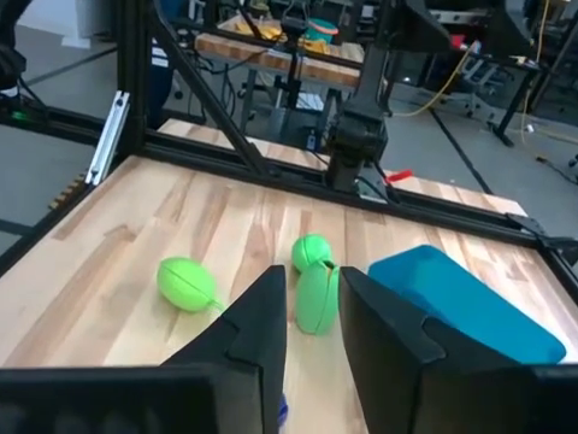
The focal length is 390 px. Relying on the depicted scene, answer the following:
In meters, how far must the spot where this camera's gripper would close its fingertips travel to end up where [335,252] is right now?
0.456

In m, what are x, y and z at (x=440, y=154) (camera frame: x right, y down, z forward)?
(1.392, -0.571, 3.621)

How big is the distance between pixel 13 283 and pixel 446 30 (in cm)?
49.7

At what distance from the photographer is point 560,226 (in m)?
2.922

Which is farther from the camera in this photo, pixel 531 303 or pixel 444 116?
pixel 444 116

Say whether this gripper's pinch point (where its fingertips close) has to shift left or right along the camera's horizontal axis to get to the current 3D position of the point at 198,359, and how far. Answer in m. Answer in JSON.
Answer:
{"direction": "left", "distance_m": 0.023}

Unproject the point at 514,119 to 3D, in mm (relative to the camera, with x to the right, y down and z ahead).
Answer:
(2813, -1208, 4883)

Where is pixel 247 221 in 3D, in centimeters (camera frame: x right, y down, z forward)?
(-6.1, 0.6, 57.6)

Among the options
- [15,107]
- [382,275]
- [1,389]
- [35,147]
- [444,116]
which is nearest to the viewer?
[1,389]

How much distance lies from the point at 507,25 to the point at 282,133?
230.5 cm

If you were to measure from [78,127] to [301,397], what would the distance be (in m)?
0.581

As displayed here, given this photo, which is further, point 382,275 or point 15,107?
point 15,107

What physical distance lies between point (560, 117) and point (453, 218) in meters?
5.066

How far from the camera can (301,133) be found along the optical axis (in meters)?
2.635

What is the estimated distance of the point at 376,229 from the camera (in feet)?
2.080

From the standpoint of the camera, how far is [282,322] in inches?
3.12

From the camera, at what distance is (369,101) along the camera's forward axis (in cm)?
61.9

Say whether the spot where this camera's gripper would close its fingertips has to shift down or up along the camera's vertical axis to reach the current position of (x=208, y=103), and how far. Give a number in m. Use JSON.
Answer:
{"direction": "up", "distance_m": 0.195}

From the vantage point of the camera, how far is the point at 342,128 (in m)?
0.607

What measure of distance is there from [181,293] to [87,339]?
0.094 metres

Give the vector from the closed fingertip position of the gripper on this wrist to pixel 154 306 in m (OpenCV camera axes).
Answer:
(-0.151, 0.076, 0.302)

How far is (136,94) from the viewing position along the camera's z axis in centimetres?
60.9

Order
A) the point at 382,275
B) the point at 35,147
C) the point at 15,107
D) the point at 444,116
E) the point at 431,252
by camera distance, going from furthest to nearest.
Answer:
the point at 444,116 → the point at 35,147 → the point at 15,107 → the point at 431,252 → the point at 382,275

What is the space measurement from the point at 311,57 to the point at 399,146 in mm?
2162

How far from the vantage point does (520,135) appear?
4674 mm

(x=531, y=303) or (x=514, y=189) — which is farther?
(x=514, y=189)

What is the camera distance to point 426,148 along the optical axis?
366.6cm
